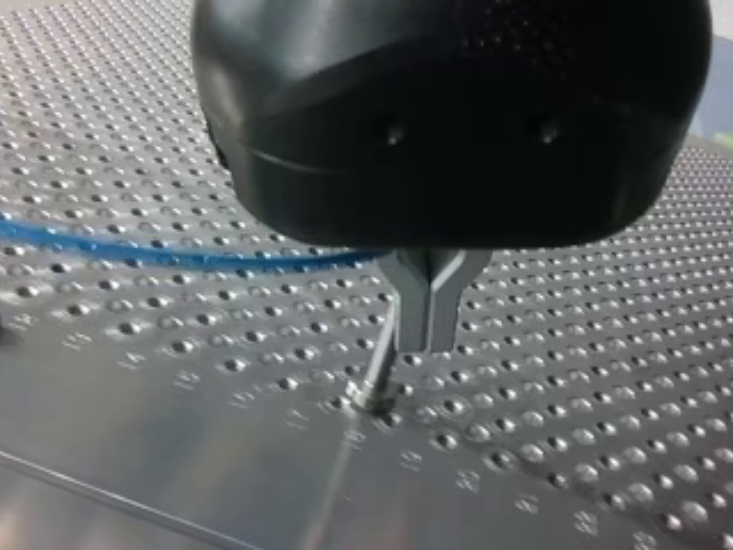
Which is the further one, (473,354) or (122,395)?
(473,354)

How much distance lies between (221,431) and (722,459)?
0.650 ft

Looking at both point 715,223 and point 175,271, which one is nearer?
point 175,271

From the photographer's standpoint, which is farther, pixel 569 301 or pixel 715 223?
pixel 715 223

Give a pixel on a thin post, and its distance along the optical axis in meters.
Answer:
[374, 372], 0.243 meters

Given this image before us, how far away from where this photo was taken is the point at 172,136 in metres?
0.410

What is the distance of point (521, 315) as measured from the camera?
1.090 feet

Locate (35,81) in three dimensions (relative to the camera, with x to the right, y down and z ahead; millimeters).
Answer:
(-201, -117, 429)

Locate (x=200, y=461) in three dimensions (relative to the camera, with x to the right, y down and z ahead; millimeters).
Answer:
(-50, 56, 207)

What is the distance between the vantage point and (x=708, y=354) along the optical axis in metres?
0.346

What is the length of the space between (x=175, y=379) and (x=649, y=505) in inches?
6.64

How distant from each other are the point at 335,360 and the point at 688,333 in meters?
0.203

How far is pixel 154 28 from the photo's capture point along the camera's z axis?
0.589m

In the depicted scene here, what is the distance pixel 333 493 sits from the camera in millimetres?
209

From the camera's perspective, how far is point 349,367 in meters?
0.265

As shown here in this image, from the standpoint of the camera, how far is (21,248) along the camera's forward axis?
278 mm

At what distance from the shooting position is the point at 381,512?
0.681ft

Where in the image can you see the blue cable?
(85, 244)
